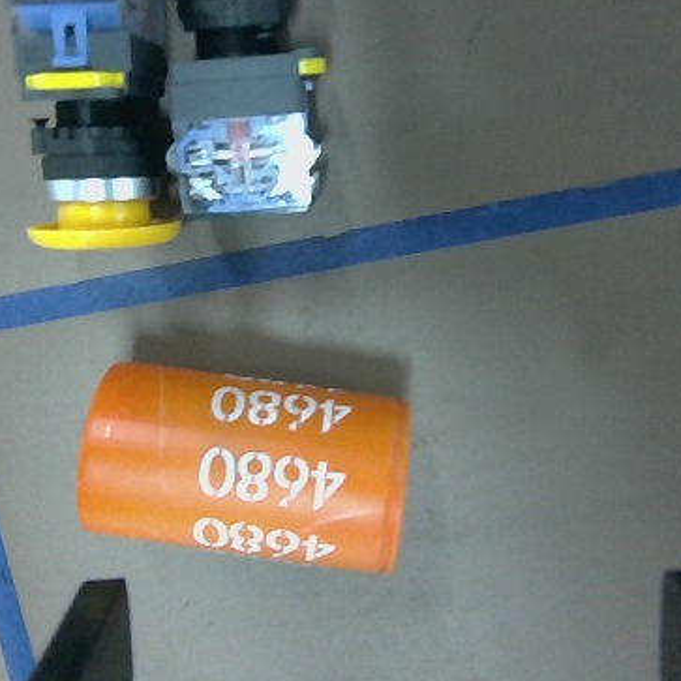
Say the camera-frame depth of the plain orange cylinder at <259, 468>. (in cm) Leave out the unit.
21.1
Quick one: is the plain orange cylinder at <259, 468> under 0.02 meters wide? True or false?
false
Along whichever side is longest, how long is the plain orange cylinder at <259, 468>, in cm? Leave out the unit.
7.9
